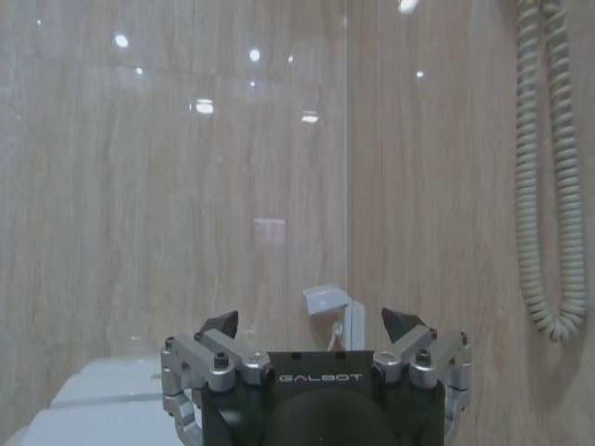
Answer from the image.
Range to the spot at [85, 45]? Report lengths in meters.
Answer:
0.855 meters
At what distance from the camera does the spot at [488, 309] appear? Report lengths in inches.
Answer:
15.1 inches
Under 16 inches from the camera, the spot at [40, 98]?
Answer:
no
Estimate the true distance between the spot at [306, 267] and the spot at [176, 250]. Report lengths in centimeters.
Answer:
38.8 centimeters
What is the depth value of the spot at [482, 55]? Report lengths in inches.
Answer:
16.0 inches
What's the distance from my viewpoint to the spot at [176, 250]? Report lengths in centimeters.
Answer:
87.6 centimeters
